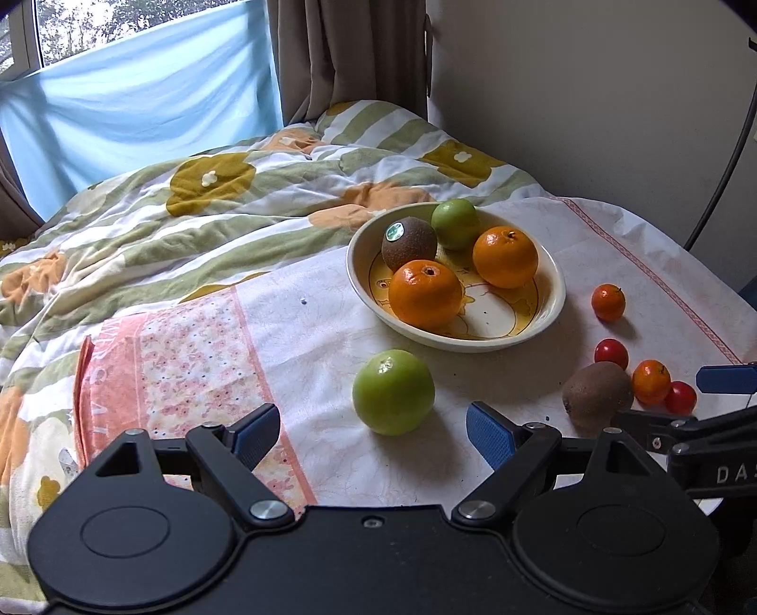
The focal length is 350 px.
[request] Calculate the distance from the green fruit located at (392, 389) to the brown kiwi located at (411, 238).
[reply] Around 15.0 cm, point to point.
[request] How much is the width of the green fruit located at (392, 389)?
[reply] Approximately 5.2 cm.
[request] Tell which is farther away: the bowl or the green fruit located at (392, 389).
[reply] That would be the bowl.
